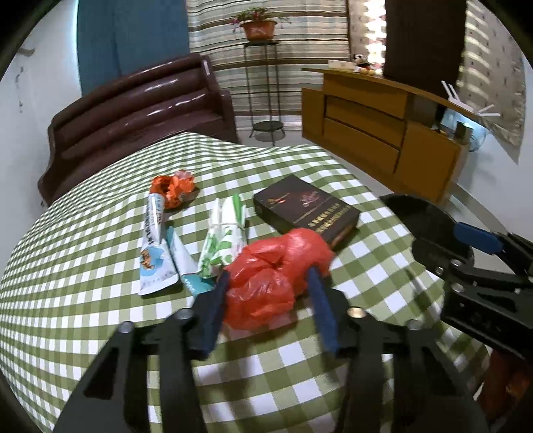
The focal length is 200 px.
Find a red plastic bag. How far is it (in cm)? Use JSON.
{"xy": [267, 274], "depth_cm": 11.4}
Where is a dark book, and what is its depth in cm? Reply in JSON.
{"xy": [291, 203], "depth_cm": 18.0}
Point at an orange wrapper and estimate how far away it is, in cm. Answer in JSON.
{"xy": [176, 188], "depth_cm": 20.8}
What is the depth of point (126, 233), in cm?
20.1
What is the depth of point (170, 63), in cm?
133.0
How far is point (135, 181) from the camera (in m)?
0.317
